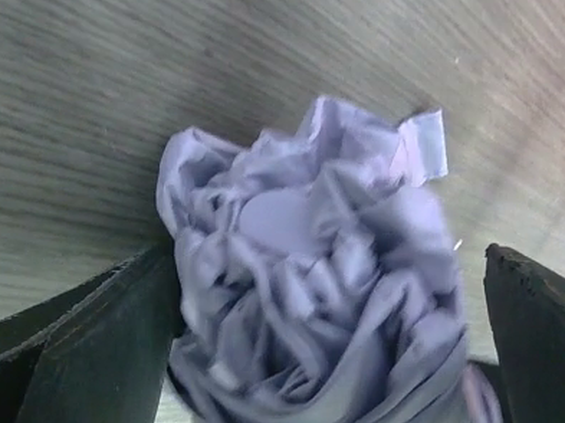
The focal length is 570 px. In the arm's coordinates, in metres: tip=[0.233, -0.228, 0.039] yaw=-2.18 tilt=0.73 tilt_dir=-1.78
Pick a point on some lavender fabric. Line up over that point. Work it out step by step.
Lavender fabric: at (319, 360)
Going straight down, the gripper lands at: (332, 259)
Gap right in the image ≈ -0.025 m
Gap up in the image ≈ 0.007 m, ignoring height (the point only appears below the landing spot because of the viewpoint)
Image right, in the arm's axes = (cos(yaw), sin(yaw)) = (cos(-2.18), sin(-2.18)) = (-0.572, -0.820)
Image up, in the arm's axes = (-sin(yaw), cos(yaw)) = (0.820, -0.572)
Move = gap right * image right + gap up * image up = -0.025 * (-0.572, -0.820) + 0.007 * (0.820, -0.572) = (0.020, 0.016) m
New position = tip + move = (0.233, -0.228) + (0.020, 0.016) = (0.253, -0.212) m
Length of the move = sqrt(0.020^2 + 0.016^2) = 0.026 m
Lined up before the move (within 0.02 m)? 0.026 >= 0.02, so no
